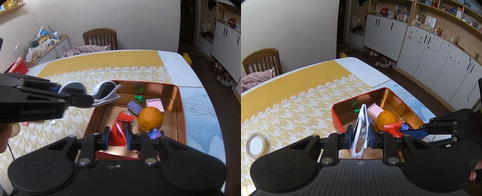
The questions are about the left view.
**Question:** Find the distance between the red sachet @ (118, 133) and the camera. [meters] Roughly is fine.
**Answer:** I'd say 0.14 m.

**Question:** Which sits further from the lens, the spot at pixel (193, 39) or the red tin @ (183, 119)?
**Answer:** The spot at pixel (193, 39).

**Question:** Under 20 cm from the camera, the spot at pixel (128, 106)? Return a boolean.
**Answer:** False

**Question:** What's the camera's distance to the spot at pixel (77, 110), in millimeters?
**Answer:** Its depth is about 316 mm.

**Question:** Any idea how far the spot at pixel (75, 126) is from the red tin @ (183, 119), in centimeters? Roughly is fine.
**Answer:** roughly 26 cm

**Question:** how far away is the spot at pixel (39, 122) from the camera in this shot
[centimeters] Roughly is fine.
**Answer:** 31 cm from the camera.

